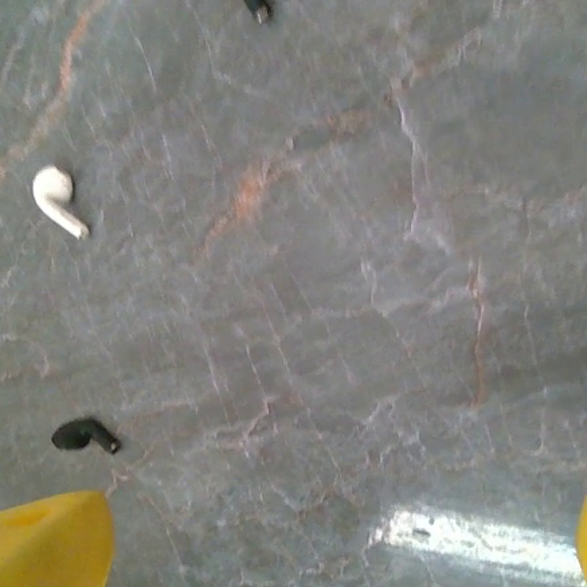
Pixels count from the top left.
Input: In the camera image, if the gripper moves a little to the left, is it moving away from or toward the black earbud near (86, 435)?
A: toward B: away from
Output: A: toward
Input: If the wrist turned the camera away from the black earbud near (86, 435), would it be turning right or left?
A: right B: left
Output: A: right
Input: Should an alarm that triggers when the white earbud near (59, 200) is left of the gripper in the camera view stay silent?
A: yes B: no
Output: B: no
